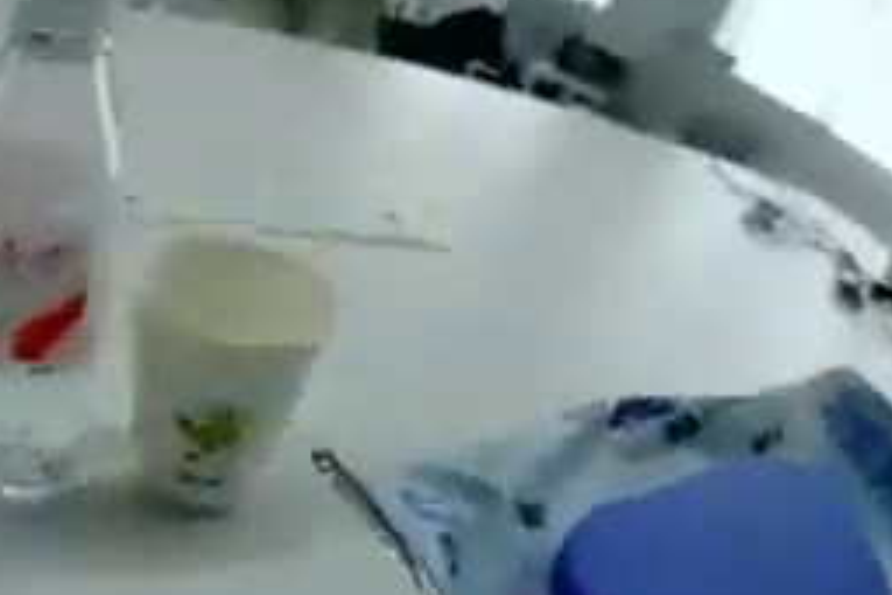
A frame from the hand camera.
the depth at the paper cup at (232,316) in cm? Answer: approximately 24.1 centimetres
What is the true 3D distance from the bottle at (36,141) to the paper cup at (232,316) in cm? Answer: approximately 9.2 centimetres
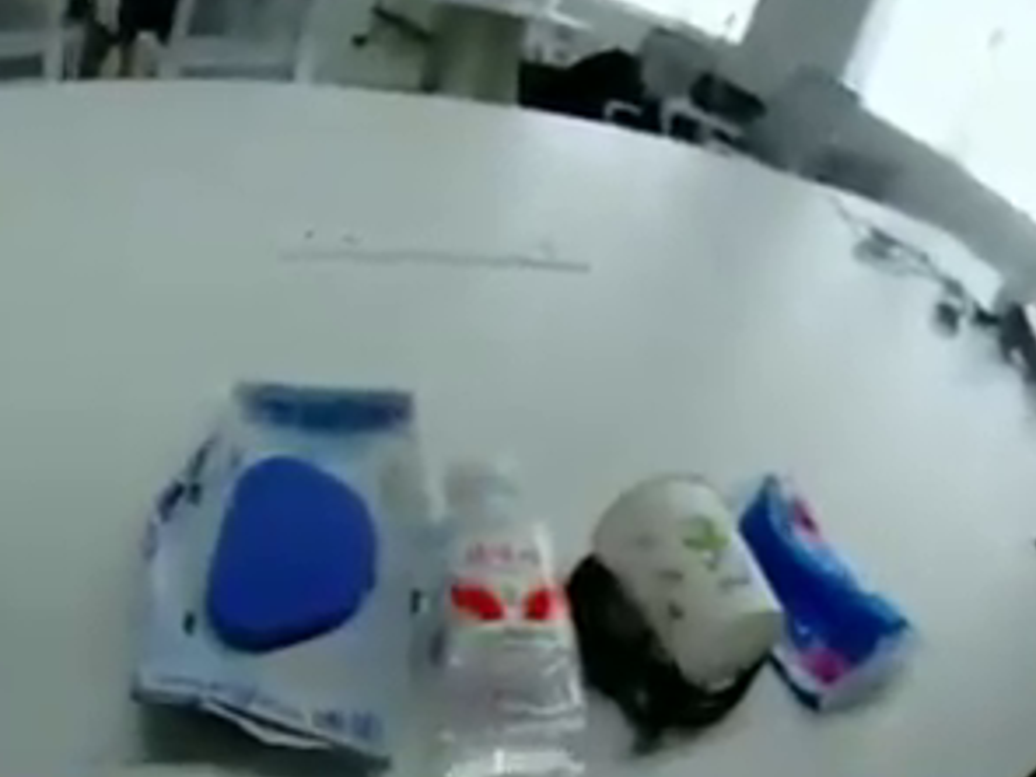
the depth at the small blue tissue pack at (292,523) in cm? Answer: approximately 34.4 centimetres
What is the true 3D distance from the white cup at (670,544) to the small blue tissue pack at (292,523) in cm? Answer: approximately 17.4 centimetres
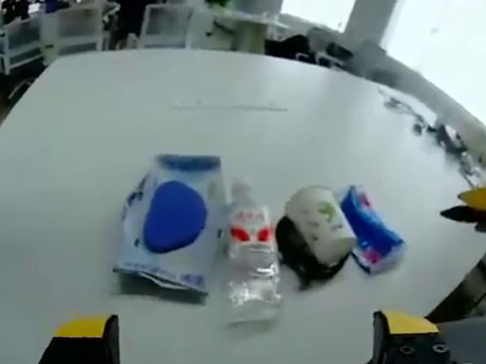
the depth at the white cup at (313,208) in cm? Answer: approximately 29.7 centimetres
What is the true 3D distance from the white cup at (313,208) to the small blue tissue pack at (174,220) in cm? Answer: approximately 16.9 centimetres
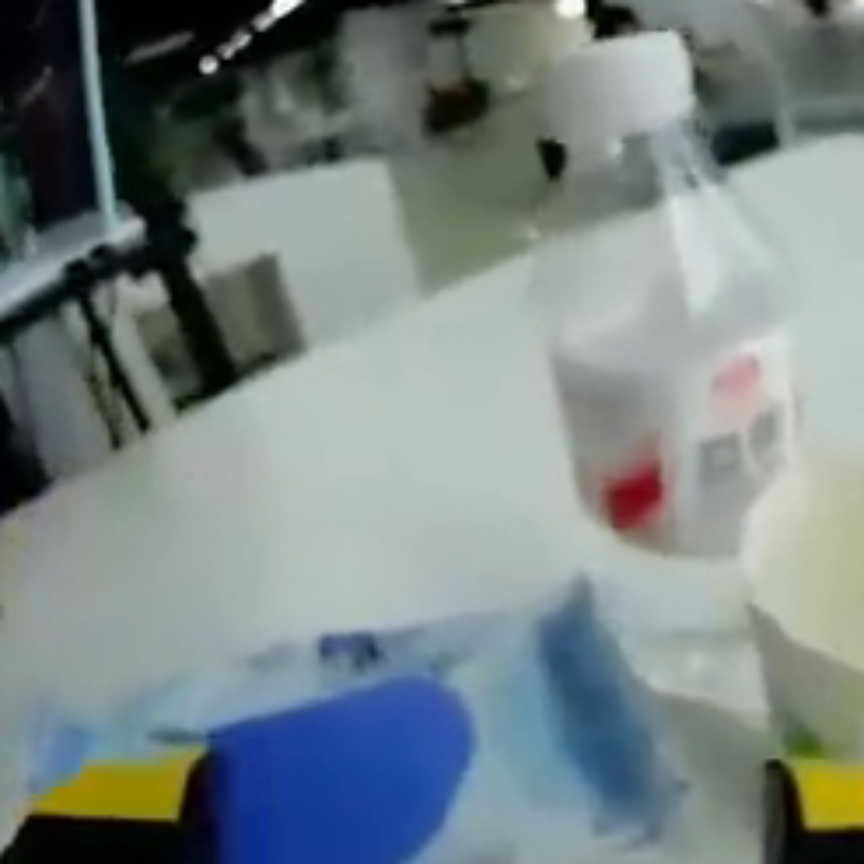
the depth at the bottle at (659,274) in cm? Answer: approximately 14.6 centimetres
